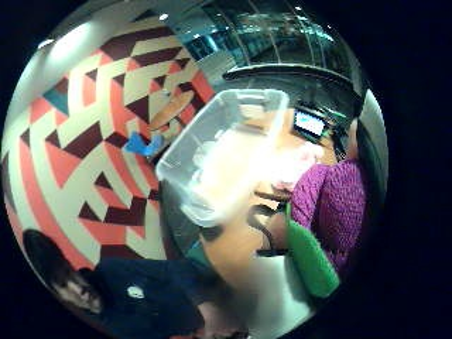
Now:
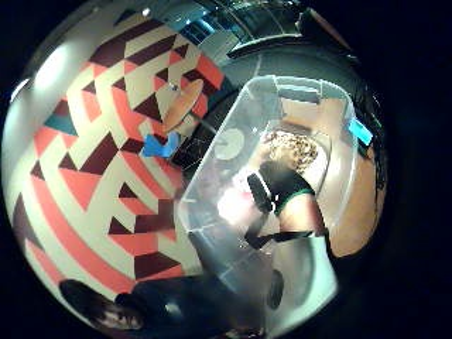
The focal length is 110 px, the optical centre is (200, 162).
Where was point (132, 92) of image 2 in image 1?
[128, 89]
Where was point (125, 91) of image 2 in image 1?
[122, 86]
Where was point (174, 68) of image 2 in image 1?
[171, 77]
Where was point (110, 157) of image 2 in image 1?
[94, 144]
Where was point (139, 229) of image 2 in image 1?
[109, 219]
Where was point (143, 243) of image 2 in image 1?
[111, 234]
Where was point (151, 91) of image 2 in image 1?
[146, 93]
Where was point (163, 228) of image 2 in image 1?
[133, 223]
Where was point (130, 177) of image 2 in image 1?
[109, 168]
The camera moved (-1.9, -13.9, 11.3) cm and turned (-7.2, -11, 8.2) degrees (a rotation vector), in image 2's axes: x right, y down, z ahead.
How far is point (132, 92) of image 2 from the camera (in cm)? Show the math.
In image 1: (128, 89)
Lens distortion: too large to triangulate
Estimated depth ≈ 153.4 cm
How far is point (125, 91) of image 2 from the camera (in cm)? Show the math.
In image 1: (122, 86)
Lens distortion: too large to triangulate
Estimated depth ≈ 145.6 cm
